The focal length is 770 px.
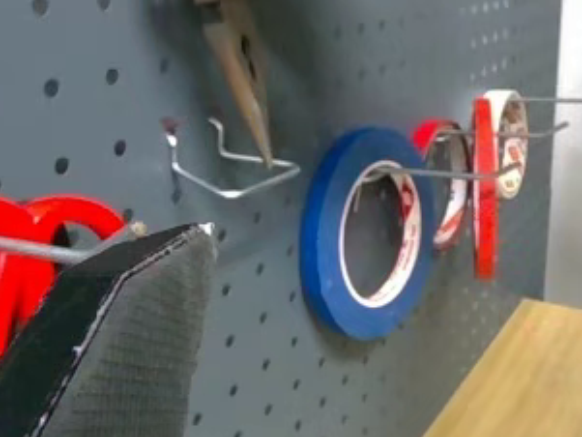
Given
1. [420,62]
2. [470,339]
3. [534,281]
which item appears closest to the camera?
[420,62]

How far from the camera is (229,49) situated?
0.27m

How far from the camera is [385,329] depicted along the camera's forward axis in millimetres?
416

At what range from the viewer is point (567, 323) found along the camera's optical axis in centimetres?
68.3

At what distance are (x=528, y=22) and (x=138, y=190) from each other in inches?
17.44

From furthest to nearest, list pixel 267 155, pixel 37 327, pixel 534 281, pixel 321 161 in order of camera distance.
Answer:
1. pixel 534 281
2. pixel 321 161
3. pixel 267 155
4. pixel 37 327

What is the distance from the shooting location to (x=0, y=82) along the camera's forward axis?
221mm

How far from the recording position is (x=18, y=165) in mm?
231

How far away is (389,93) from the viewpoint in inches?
16.13

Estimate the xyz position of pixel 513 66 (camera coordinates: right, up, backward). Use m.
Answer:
(0.176, 0.121, -0.585)

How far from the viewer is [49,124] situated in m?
0.24

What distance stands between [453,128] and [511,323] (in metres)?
0.28

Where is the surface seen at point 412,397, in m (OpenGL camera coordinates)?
(0.082, -0.120, -0.512)

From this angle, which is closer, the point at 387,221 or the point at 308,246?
the point at 308,246

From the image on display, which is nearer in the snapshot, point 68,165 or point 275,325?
point 68,165

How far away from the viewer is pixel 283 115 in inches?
12.97

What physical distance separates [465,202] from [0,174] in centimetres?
34.8

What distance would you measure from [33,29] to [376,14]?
0.20 meters

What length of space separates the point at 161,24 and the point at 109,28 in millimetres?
22

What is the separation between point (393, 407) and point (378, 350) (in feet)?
0.19

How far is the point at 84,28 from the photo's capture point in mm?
241

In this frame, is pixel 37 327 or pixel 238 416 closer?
pixel 37 327

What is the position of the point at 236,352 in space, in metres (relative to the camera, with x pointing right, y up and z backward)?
(-0.022, -0.056, -0.329)
